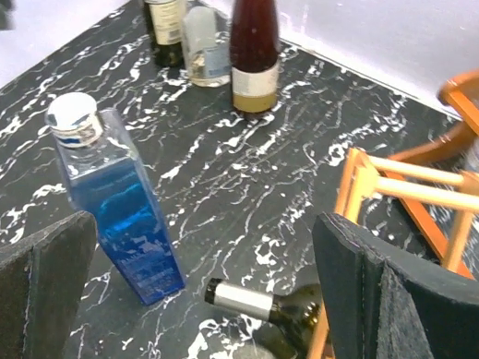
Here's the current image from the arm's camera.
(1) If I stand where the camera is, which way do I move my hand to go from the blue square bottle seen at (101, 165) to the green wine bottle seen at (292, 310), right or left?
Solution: Right.
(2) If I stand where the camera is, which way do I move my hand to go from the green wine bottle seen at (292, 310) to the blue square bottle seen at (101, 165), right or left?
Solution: Left.
